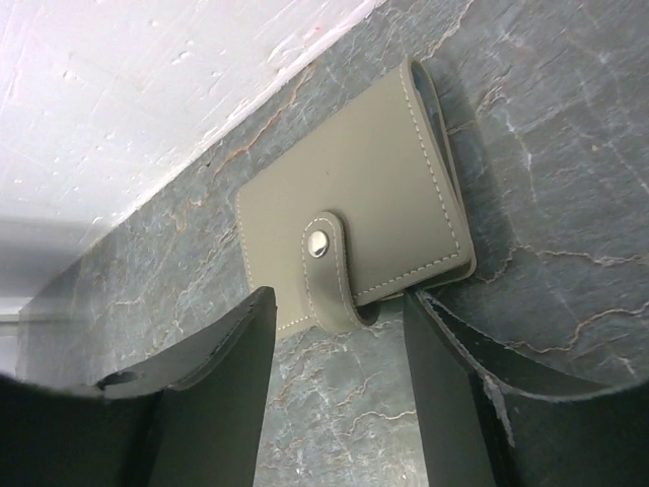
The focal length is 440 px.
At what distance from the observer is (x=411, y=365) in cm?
13.1

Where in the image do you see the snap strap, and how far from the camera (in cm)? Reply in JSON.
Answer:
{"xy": [331, 269], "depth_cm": 15.3}

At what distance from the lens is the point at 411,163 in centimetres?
13.5

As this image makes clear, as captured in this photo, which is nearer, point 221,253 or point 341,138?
point 341,138

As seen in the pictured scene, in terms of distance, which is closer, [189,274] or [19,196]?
[189,274]

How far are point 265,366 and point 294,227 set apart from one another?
0.064m

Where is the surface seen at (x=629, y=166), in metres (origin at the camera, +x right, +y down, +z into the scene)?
(0.080, -0.020, 0.110)

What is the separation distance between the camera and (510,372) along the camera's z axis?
75mm

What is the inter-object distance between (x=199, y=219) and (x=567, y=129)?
0.709 feet

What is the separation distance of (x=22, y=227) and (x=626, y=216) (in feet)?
1.401

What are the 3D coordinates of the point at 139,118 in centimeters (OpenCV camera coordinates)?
(-10.3, -7.0, 24.9)

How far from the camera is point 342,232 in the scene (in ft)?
0.500

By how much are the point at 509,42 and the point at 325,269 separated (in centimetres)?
9.7

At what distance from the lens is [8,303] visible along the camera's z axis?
0.625 meters

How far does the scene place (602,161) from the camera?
115 mm

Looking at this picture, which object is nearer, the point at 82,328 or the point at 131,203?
the point at 131,203

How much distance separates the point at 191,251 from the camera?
0.282 metres

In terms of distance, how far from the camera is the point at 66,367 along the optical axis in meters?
0.458
